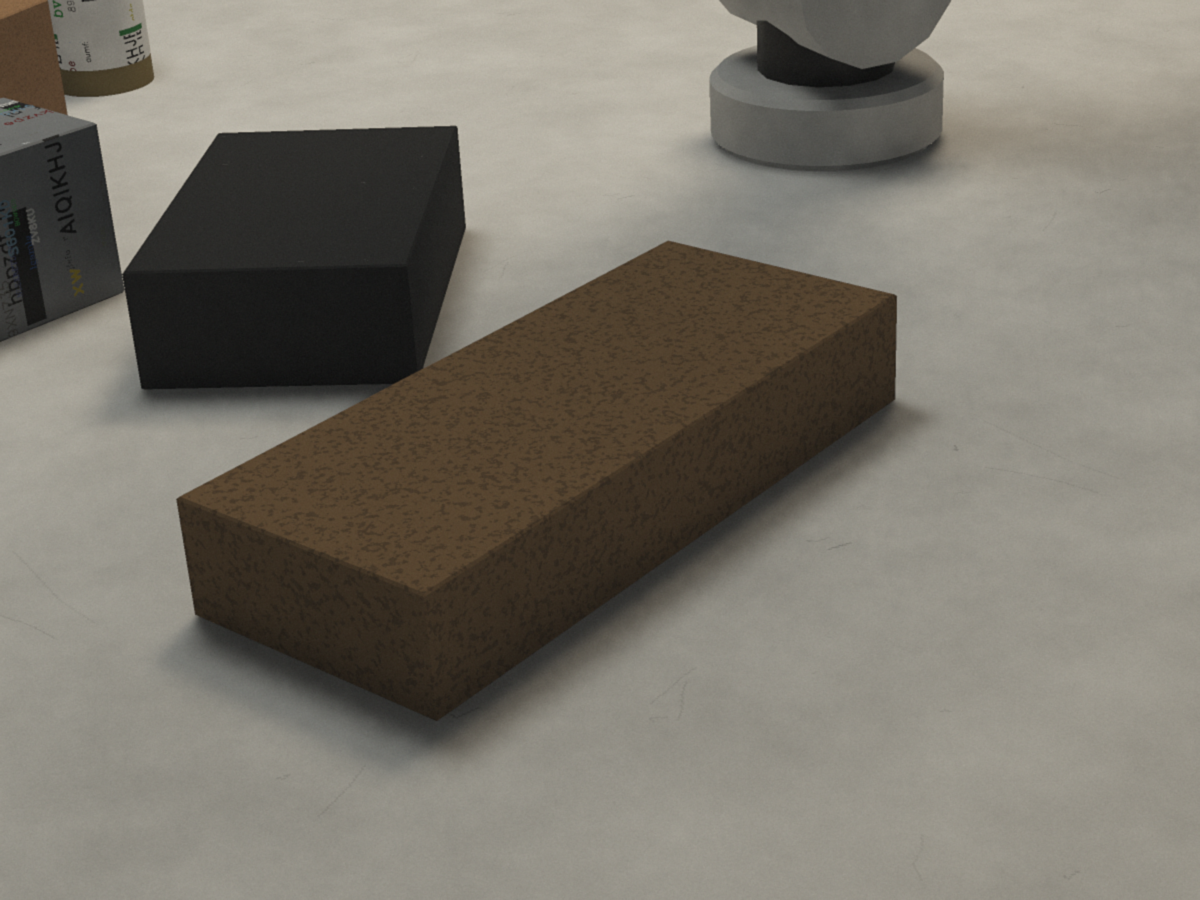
How far apart are the box at pixel (x=535, y=471) and the surface at (x=224, y=463) in real space, point to point, in cm? -> roughly 15.9 cm
Is the box at pixel (x=535, y=471) less than 40 cm from the camera? -> no
what is distance between the surface at (x=402, y=355) and the surface at (x=43, y=228)
Answer in cm. -> roughly 17.4 cm
At what distance from the camera does the surface at (x=640, y=462) appear, in cm? -> roughly 62.9 cm
